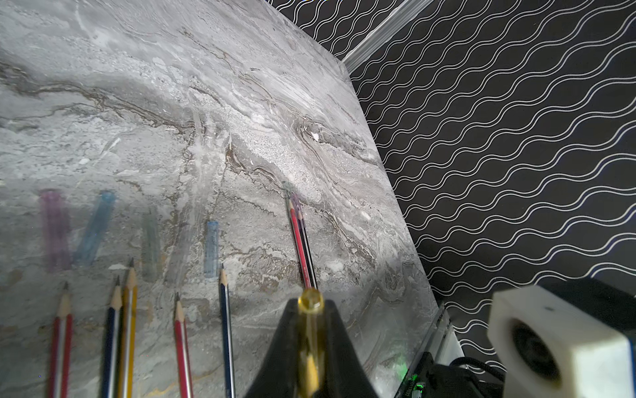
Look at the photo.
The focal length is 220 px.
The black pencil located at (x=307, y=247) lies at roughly 28.0 cm from the camera.
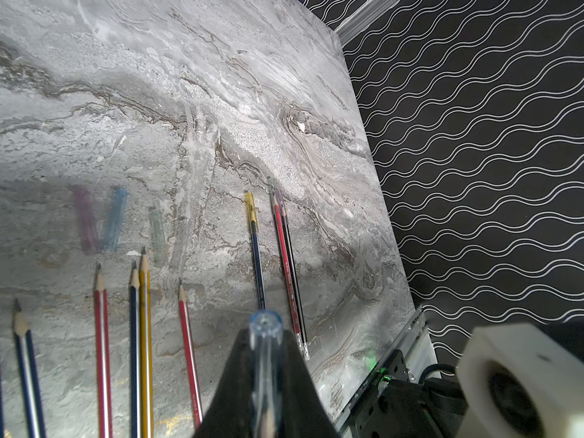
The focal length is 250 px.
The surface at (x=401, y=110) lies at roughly 63.1 cm from the camera.
